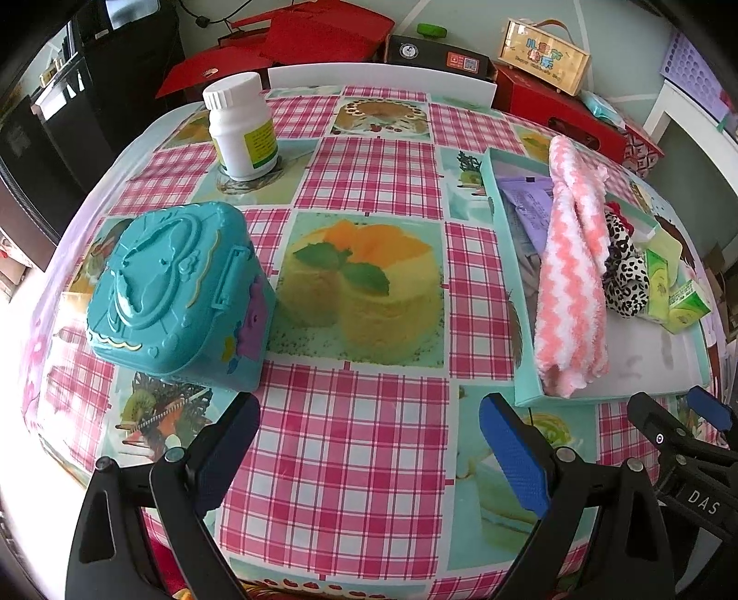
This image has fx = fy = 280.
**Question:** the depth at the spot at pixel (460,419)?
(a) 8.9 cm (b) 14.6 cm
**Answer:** b

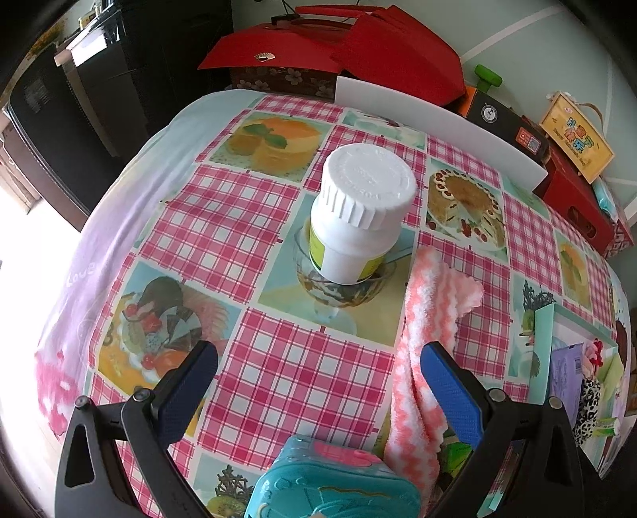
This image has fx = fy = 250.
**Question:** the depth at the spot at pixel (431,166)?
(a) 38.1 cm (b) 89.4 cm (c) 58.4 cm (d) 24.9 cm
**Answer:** d

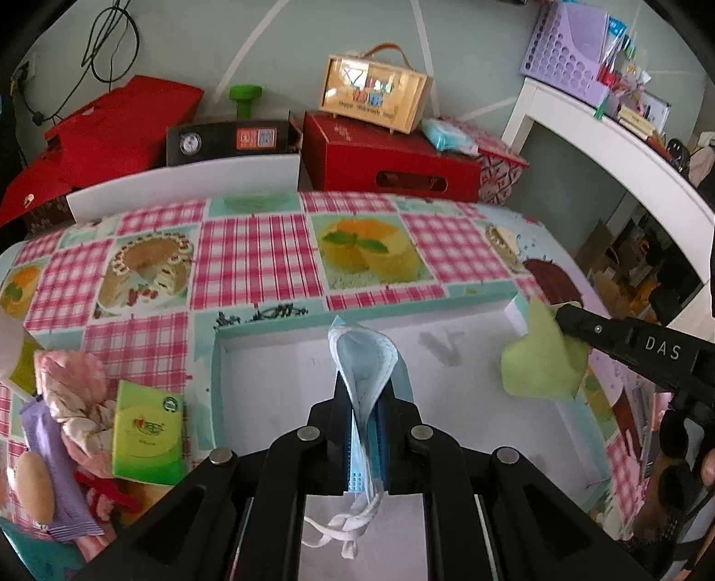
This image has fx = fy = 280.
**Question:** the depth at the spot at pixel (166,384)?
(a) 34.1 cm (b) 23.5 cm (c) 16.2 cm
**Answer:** c

